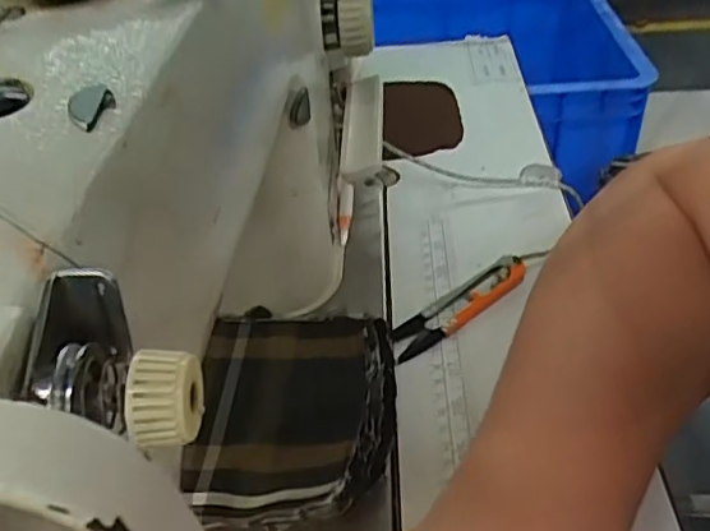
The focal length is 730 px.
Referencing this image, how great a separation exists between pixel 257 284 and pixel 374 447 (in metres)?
0.12

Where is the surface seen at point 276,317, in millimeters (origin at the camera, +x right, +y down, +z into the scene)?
(-44, 29, 409)

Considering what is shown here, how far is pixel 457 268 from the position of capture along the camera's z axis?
43.4 centimetres

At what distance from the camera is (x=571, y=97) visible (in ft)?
2.32

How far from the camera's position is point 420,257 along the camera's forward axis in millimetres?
447

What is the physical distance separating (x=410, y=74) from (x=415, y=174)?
0.14 meters

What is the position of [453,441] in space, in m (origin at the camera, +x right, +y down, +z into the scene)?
(0.047, 0.084, 0.347)

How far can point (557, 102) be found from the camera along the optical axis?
0.70 metres

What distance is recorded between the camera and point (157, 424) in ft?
0.35

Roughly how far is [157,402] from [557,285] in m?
0.27

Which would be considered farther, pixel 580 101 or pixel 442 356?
pixel 580 101

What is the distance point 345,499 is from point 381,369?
7.7 centimetres

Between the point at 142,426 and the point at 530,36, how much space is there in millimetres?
914

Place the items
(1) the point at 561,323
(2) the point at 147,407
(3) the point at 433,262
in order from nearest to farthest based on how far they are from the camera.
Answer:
1. (2) the point at 147,407
2. (1) the point at 561,323
3. (3) the point at 433,262

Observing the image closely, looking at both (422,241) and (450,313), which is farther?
(422,241)

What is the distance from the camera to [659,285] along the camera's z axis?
0.33m

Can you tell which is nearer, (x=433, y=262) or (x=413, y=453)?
(x=413, y=453)

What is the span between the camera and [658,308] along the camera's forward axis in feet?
1.07

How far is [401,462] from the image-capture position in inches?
13.16

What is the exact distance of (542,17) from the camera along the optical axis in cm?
95.4

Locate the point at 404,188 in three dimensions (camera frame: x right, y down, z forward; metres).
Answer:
(0.033, -0.052, 0.490)

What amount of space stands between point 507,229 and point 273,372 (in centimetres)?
19.0

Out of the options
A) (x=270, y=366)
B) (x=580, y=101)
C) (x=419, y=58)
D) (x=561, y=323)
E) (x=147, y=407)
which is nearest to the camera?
(x=147, y=407)
